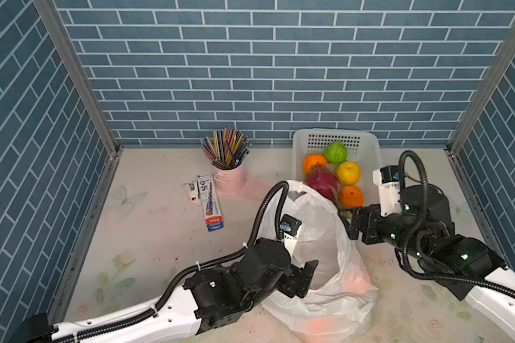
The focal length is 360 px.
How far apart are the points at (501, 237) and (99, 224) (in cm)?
116.8
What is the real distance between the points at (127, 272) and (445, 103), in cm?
106.5
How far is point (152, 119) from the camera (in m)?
1.184
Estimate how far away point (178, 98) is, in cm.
111.7
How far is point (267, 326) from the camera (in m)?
0.855
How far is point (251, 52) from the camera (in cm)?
100.4
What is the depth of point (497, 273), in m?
0.504
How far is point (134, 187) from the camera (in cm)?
111.8
